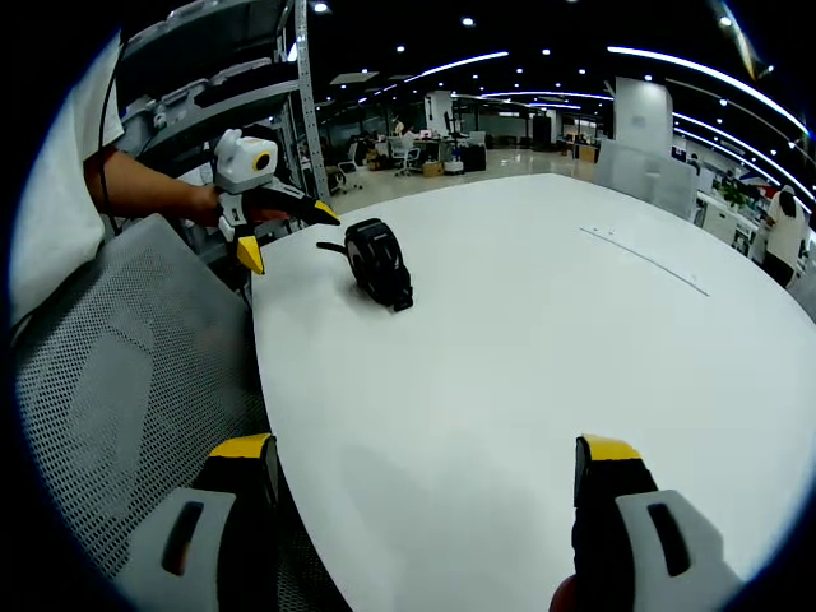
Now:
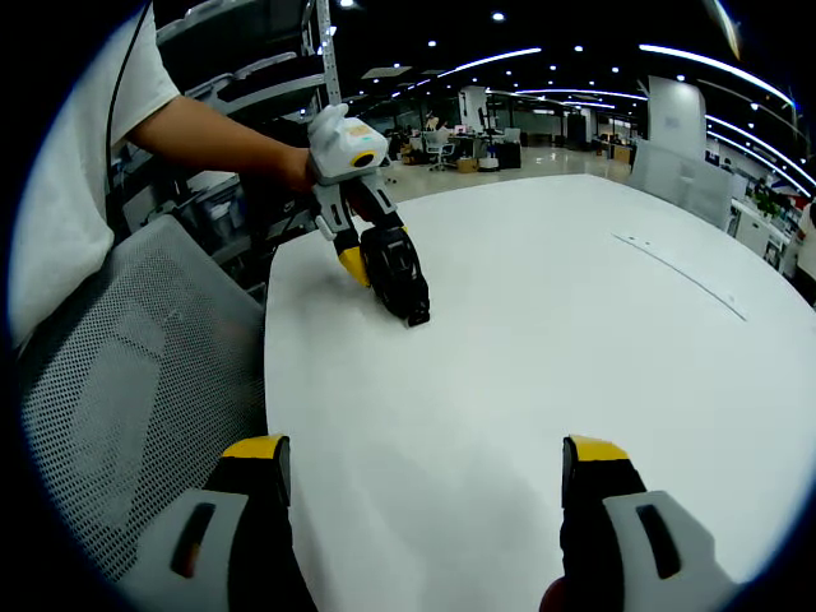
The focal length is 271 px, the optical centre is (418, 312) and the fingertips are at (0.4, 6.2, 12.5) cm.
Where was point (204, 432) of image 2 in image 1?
[198, 426]
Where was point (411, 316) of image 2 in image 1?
[395, 303]
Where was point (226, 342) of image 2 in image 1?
[215, 339]
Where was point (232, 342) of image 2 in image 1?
[222, 340]
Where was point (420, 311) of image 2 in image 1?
[404, 298]
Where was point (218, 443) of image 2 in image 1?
[213, 436]
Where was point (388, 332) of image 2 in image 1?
[373, 320]
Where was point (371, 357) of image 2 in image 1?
[360, 343]
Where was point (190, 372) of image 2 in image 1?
[184, 369]
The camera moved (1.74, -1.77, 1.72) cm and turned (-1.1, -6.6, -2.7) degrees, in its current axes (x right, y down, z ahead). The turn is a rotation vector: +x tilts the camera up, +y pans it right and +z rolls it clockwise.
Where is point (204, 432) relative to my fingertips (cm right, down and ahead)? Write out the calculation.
Same point in image 1: (198, 426)
Lens distortion: too large to triangulate
Depth by eye ≈ 15.4 cm
Right of the camera ≈ -17.7 cm
Down from the camera ≈ 9.9 cm
Offset = (right, down, depth) − fingertips = (-17.7, 9.9, 15.4) − (0.4, 6.2, 12.5) = (-18.1, 3.7, 2.9) cm
Between the fingers? no
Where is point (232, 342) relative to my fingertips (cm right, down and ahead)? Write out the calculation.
Same point in image 1: (222, 340)
Lens distortion: too large to triangulate
Depth by eye ≈ 25.4 cm
Right of the camera ≈ -21.2 cm
Down from the camera ≈ 3.4 cm
Offset = (right, down, depth) − fingertips = (-21.2, 3.4, 25.4) − (0.4, 6.2, 12.5) = (-21.6, -2.8, 12.9) cm
Between the fingers? no
